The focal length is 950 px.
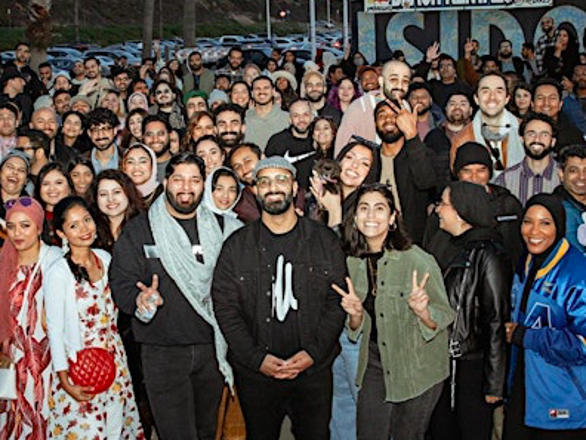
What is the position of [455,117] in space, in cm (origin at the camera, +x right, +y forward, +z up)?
(118, 700, 75)

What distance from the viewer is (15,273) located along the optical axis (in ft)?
14.5

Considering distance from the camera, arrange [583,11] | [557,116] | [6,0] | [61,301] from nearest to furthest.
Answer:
[61,301] → [557,116] → [583,11] → [6,0]

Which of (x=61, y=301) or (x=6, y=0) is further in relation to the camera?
(x=6, y=0)

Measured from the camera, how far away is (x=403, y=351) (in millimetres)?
4263

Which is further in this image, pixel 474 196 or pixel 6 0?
pixel 6 0

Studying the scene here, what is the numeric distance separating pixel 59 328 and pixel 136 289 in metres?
0.39

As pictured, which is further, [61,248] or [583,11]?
[583,11]

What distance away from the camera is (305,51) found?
37.8 metres

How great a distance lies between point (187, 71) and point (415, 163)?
7559 mm

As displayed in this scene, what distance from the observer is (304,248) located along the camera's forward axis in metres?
4.27

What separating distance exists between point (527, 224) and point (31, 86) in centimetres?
878

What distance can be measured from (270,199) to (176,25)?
239 ft

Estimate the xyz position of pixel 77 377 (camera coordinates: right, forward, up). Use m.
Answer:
(-0.98, 4.28, -0.71)

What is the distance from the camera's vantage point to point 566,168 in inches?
206

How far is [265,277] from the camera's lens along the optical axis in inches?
168

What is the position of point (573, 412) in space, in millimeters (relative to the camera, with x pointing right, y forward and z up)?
(1203, 4171, -827)

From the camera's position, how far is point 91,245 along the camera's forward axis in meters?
4.75

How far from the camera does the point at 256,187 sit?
431 cm

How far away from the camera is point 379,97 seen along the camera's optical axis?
7.91 metres

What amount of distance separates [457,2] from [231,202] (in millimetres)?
11349

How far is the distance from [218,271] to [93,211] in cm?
108

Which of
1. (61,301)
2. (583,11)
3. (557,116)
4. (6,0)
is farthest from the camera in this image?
(6,0)
